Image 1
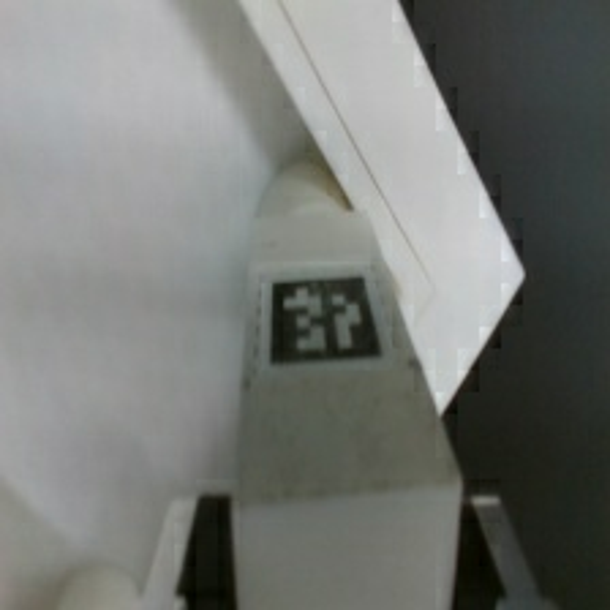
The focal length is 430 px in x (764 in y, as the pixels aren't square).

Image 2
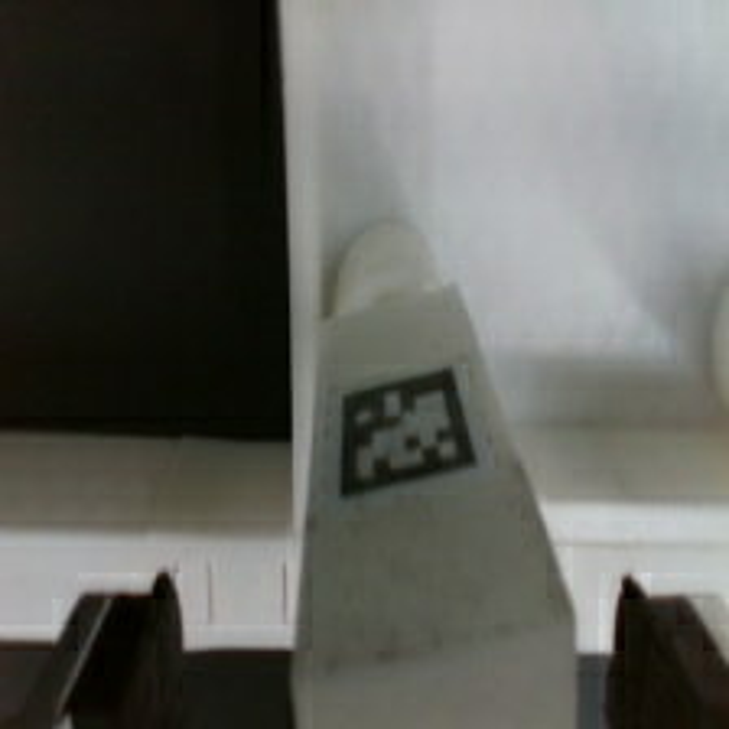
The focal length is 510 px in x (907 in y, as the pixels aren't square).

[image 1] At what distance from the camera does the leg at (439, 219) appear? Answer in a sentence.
I'd say 12.2 cm.
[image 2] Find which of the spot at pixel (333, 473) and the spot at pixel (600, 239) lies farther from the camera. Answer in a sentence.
The spot at pixel (600, 239), it's more distant.
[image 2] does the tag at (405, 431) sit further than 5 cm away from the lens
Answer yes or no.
Yes
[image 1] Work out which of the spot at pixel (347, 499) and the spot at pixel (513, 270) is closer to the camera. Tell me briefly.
The spot at pixel (347, 499).
